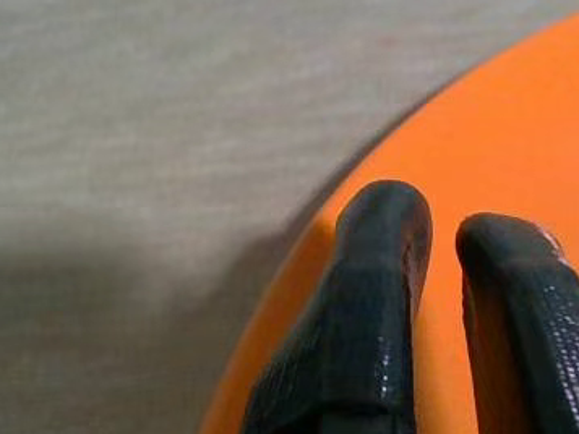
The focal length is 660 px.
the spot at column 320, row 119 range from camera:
20.0 centimeters
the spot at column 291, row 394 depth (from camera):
6.5 centimeters
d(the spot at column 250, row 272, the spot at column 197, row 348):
2.3 centimeters
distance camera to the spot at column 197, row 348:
15.2 centimeters
